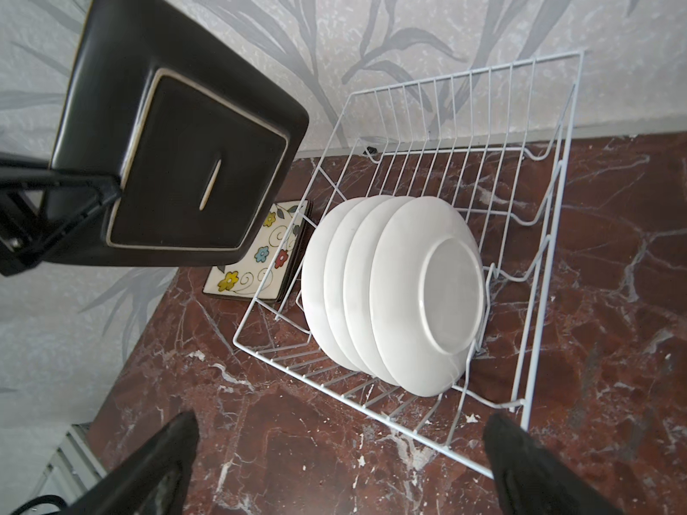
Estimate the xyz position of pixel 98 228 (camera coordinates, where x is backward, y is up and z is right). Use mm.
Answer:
(-214, 20, -185)

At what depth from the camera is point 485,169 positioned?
18.76 inches

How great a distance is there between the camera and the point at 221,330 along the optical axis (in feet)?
1.86

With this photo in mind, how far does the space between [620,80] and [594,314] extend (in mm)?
303

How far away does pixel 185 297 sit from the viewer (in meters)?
0.66

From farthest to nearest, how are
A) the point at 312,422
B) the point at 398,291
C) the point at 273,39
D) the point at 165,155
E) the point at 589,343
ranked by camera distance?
the point at 273,39, the point at 312,422, the point at 589,343, the point at 398,291, the point at 165,155

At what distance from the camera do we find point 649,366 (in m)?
0.30

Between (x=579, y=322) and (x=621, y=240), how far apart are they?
0.11 metres

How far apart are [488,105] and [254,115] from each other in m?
0.40

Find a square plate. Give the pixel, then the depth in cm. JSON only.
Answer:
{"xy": [202, 147], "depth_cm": 23.2}

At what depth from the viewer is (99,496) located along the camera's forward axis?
0.06m

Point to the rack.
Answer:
(556, 223)

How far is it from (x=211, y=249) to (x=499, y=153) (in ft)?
1.50

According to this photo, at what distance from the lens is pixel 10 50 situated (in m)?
0.50

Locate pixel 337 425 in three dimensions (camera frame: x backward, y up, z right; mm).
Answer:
(-396, -216, -9)

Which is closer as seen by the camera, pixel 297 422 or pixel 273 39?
pixel 297 422

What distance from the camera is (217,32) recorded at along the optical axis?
548 millimetres

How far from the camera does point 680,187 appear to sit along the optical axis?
13.95 inches

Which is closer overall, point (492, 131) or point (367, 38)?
point (367, 38)
